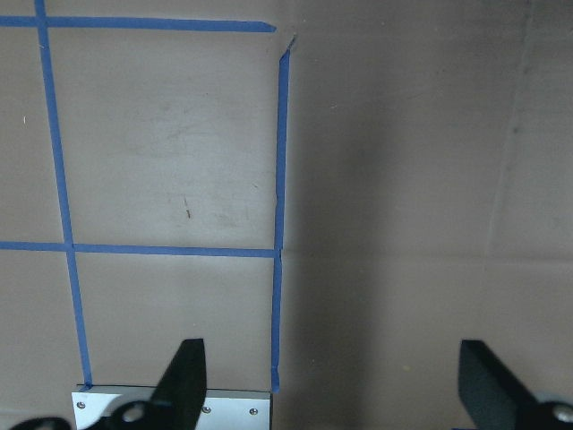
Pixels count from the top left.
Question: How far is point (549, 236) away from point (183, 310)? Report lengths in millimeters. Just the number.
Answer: 432

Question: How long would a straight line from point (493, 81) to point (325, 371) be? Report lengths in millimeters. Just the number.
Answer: 383

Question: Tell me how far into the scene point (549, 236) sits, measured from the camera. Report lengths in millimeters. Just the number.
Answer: 473

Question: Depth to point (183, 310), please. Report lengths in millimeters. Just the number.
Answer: 501

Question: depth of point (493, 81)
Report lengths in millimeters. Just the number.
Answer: 422

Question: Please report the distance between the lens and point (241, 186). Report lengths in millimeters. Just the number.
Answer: 456

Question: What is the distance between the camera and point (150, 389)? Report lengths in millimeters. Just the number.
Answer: 522

